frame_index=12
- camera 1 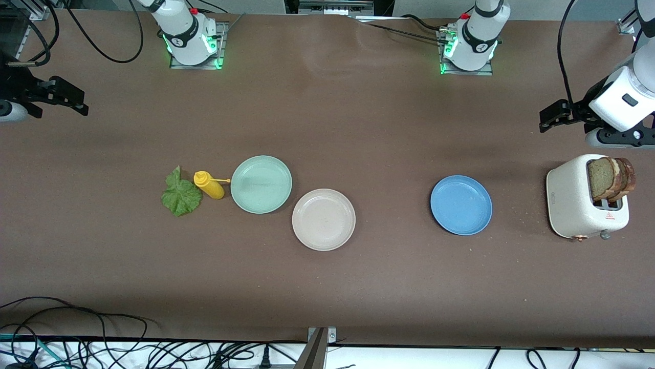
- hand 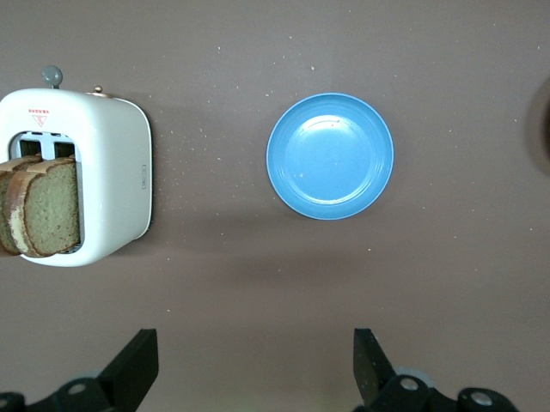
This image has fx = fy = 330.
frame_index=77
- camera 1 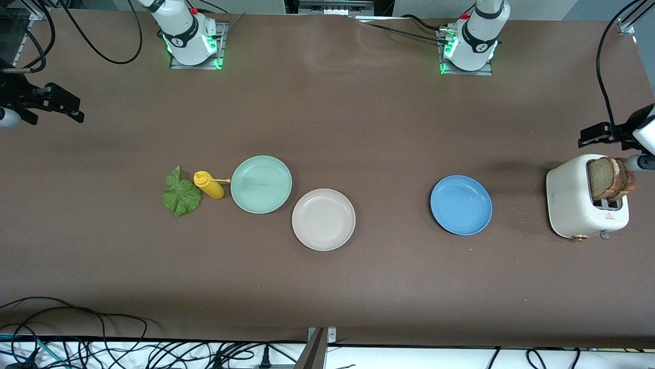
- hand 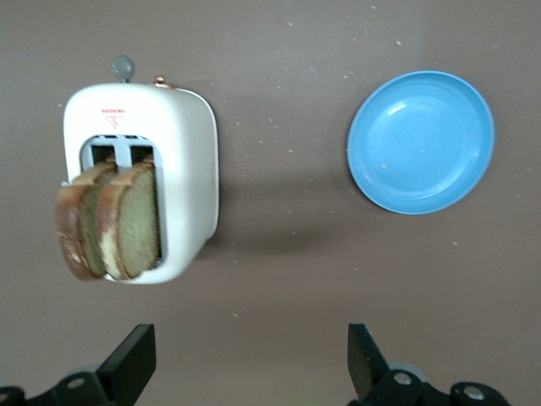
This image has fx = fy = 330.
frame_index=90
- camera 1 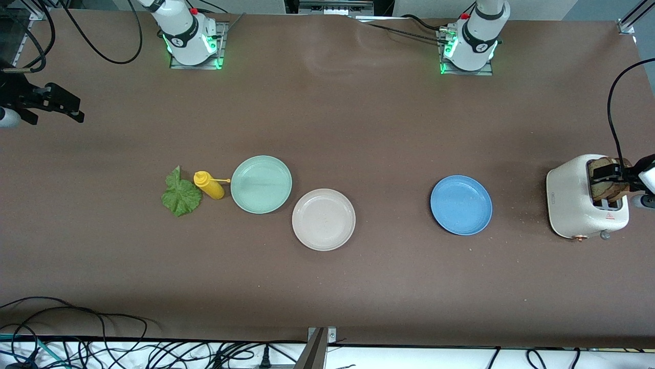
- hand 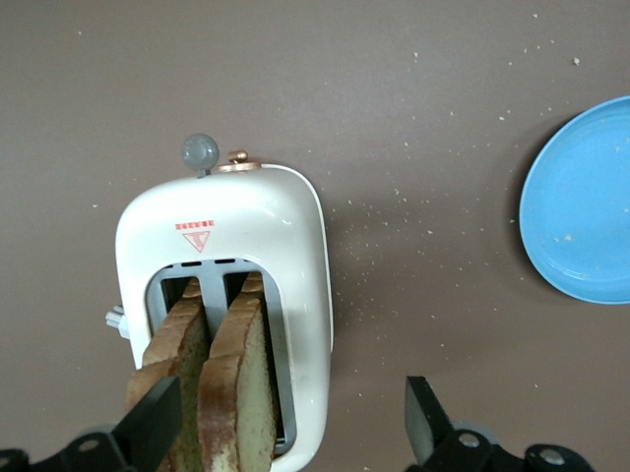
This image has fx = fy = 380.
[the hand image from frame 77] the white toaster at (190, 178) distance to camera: 0.358 m
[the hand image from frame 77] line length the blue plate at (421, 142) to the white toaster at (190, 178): 0.330 m
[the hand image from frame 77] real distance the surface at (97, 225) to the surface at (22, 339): 0.510 m
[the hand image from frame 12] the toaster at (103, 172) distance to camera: 0.410 m
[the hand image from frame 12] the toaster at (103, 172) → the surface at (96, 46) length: 0.247 m
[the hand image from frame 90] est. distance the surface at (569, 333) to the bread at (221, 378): 0.392 m
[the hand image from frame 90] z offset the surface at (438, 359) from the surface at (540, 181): 0.058 m
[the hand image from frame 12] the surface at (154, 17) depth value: 0.508 m
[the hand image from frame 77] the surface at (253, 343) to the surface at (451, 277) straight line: 0.357 m
